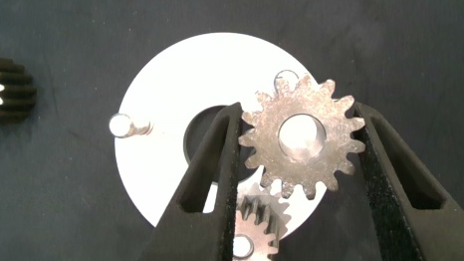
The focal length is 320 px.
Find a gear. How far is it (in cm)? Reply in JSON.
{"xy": [301, 141], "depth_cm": 10.9}
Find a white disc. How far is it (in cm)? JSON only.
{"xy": [210, 72], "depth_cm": 19.8}
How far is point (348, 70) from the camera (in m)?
0.198
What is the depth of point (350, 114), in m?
0.171
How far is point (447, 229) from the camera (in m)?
0.071
